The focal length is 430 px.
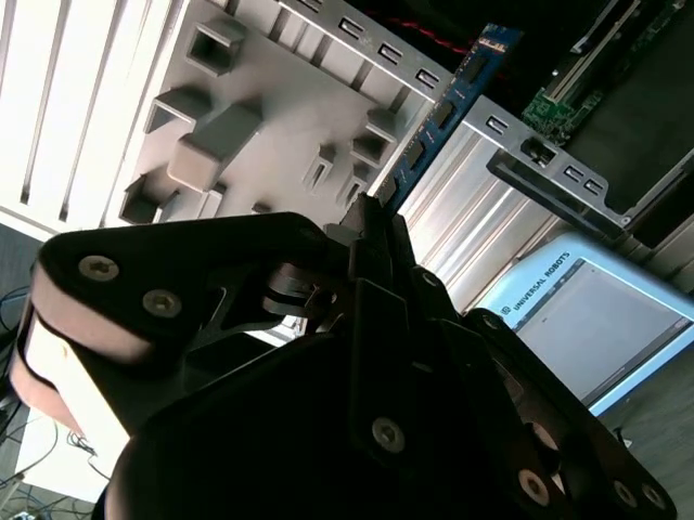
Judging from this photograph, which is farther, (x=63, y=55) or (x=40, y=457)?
(x=40, y=457)

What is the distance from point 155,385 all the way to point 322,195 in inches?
14.11

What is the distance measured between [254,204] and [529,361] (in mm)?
354

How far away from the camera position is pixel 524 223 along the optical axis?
0.437 m

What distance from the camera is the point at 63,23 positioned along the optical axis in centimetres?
35.5

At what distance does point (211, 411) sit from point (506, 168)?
0.246m

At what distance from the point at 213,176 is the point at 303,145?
0.475 feet

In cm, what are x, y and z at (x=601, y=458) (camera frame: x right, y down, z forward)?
(5.3, 4.2, 8.8)

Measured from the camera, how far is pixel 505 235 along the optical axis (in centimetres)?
44.5

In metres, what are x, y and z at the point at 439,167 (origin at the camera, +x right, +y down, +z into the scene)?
(0.090, -0.085, 0.410)

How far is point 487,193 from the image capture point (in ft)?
1.383

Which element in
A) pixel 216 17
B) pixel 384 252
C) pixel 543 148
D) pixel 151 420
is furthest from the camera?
pixel 216 17

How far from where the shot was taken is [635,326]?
0.471 meters

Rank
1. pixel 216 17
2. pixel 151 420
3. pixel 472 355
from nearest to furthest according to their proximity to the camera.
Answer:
1. pixel 151 420
2. pixel 472 355
3. pixel 216 17

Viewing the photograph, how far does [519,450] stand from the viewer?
7.5cm

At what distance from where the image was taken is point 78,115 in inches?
15.55

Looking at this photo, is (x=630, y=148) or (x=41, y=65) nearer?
(x=630, y=148)

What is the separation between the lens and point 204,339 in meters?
0.093

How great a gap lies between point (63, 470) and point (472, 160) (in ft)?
7.485

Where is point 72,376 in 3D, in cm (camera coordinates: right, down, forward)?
(-4.7, 2.1, 7.4)

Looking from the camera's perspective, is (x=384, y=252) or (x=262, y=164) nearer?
(x=384, y=252)

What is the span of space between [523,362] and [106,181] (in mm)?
439

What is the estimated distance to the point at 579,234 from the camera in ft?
1.351
